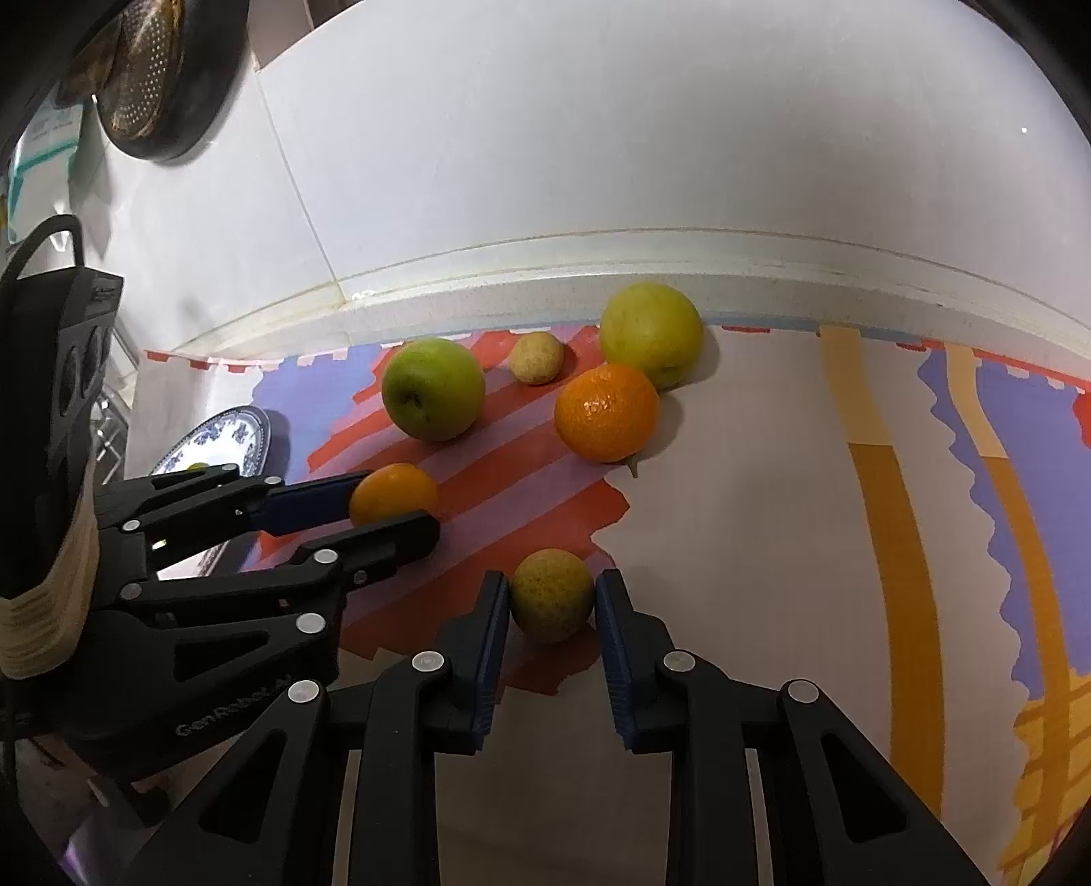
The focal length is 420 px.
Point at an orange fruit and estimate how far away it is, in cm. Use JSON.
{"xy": [607, 410], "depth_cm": 14.8}
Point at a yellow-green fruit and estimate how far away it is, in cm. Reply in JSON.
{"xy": [551, 583], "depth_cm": 11.5}
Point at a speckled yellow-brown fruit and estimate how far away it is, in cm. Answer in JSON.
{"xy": [536, 358], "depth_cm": 20.1}
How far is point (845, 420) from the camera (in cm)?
15.7
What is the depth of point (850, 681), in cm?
9.2
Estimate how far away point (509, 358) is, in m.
0.211
